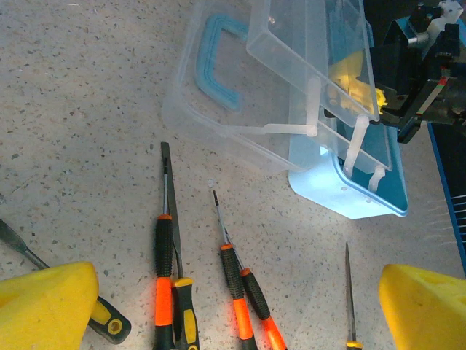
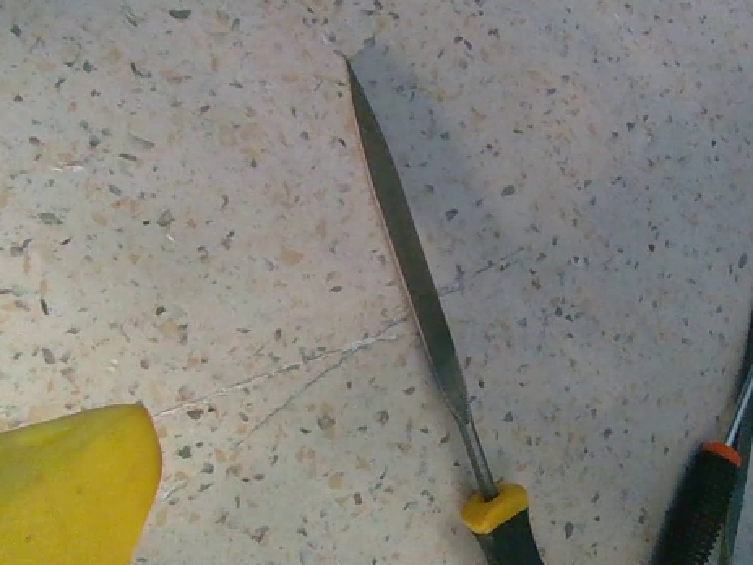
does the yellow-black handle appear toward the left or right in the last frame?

Right

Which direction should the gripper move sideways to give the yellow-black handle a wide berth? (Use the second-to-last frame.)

Right

